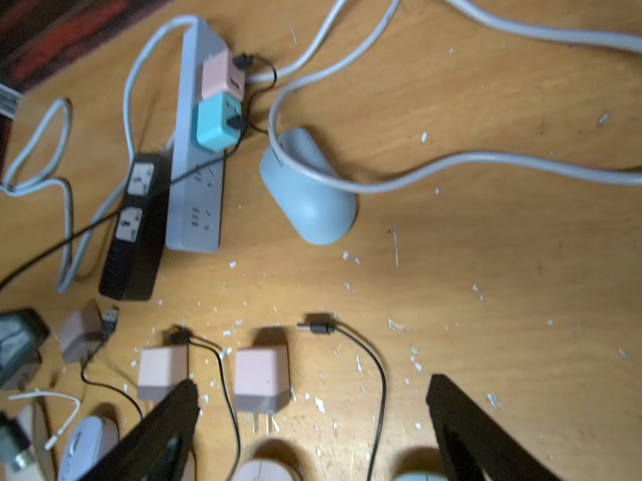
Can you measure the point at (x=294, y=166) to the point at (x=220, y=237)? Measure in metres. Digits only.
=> 0.121
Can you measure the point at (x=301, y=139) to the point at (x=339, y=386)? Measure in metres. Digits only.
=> 0.194
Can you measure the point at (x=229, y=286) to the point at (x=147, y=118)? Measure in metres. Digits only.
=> 0.268
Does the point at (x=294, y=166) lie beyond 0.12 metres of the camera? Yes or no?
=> Yes
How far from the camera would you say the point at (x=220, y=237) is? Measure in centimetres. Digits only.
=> 28.1
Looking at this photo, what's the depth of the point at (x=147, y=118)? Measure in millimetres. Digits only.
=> 360
